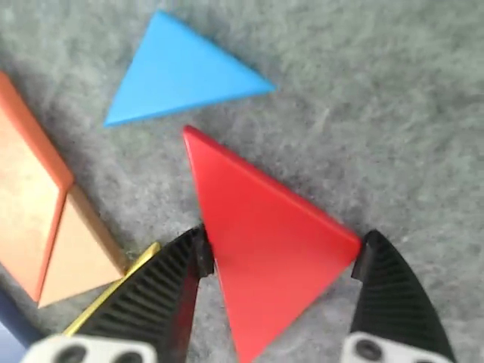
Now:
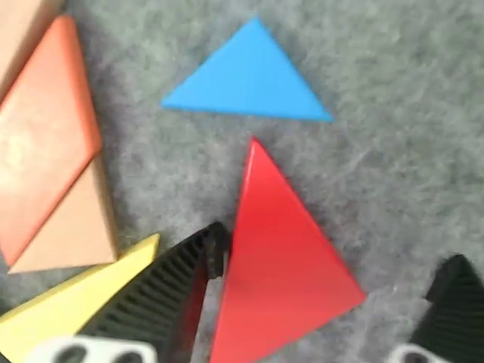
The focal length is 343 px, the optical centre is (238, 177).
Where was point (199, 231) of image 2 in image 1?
[187, 231]
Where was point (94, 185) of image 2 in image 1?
[78, 215]
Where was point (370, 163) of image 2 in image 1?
[340, 117]
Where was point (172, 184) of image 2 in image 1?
[152, 194]
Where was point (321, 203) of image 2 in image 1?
[301, 172]
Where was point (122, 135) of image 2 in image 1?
[89, 162]
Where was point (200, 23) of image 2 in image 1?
[115, 34]
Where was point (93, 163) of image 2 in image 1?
[70, 196]
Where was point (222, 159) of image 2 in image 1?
[188, 158]
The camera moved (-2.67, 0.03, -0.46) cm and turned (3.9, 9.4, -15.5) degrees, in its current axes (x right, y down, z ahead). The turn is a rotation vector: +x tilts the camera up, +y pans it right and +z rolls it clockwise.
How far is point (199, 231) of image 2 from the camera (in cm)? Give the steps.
Match in image 1: (187, 231)
Lens distortion: small
Corrected for the turn = (187, 231) rotated by (-3.9, -9.4, 15.5) degrees = (110, 233)
Parallax in x = 110 - 199 = -89 px
Pixels from centre = 110 - 238 = -128 px
Depth = (focal length * move right - pixels from centre * move ahead) / parallax = (343 * (-2.67) - (-128) * (-0.46)) / (-89) = (-915.81 - 58.88) / (-89) = -974.69 / (-89) = 11.0 cm
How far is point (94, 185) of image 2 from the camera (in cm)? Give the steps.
Match in image 1: (78, 215)
Lens distortion: small
Corrected for the turn = (78, 215) rotated by (-3.9, -9.4, 15.5) degrees = (-6, 186)
Parallax in x = -6 - 94 = -100 px
Pixels from centre = -6 - 238 = -244 px
Depth = (focal length * move right - pixels from centre * move ahead) / parallax = (343 * (-2.67) - (-244) * (-0.46)) / (-100) = (-915.81 - 112.24) / (-100) = -1028.05 / (-100) = 10.3 cm
